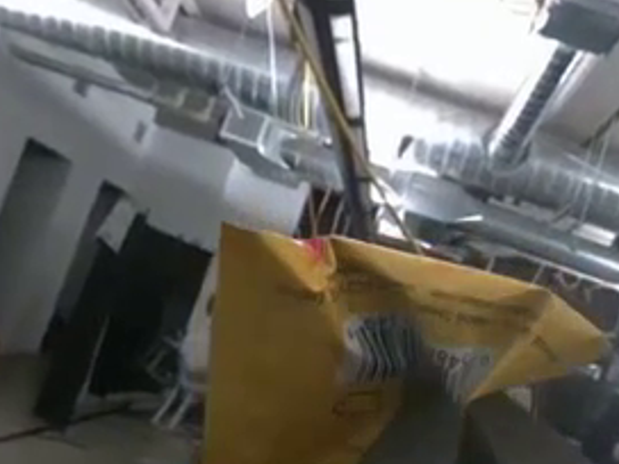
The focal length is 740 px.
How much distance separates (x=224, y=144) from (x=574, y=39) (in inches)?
130.39

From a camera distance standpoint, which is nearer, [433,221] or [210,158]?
[433,221]

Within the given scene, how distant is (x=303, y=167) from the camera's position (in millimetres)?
5422

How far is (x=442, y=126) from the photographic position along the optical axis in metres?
4.546

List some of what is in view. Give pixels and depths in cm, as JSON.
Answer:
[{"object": "crumpled sachet", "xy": [337, 399], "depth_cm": 10.1}]

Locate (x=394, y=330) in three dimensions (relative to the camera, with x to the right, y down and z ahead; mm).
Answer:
(12, 14, 101)

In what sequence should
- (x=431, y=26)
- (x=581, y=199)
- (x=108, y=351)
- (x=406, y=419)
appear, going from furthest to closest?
(x=108, y=351), (x=581, y=199), (x=431, y=26), (x=406, y=419)

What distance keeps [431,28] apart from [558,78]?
669mm

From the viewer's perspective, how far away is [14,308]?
5.639 meters

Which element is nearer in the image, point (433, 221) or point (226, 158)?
point (433, 221)

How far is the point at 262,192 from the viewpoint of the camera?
5698 mm

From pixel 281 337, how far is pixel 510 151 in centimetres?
451.9

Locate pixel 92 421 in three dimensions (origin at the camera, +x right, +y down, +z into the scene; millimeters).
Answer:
(-1531, 1359, 5307)

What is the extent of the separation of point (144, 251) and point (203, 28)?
170.0cm

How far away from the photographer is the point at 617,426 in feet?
16.310

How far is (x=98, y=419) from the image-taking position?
5.399m

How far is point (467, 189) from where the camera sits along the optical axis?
5.060m

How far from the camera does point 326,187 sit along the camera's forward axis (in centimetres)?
557.6
